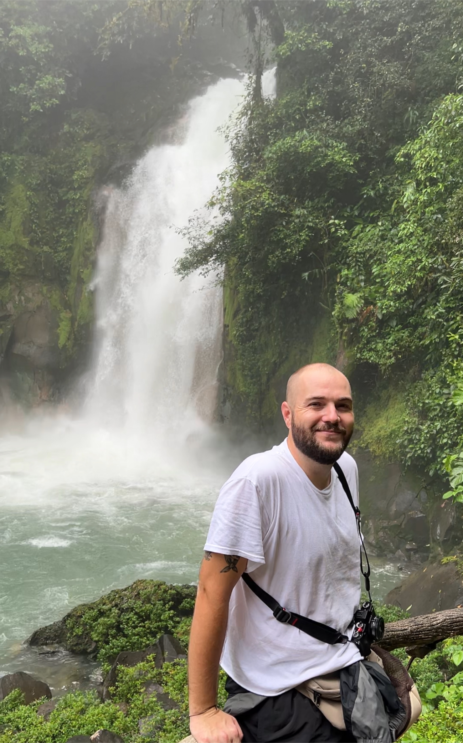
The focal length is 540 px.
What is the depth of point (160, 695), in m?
4.828
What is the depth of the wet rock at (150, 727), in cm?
437.5
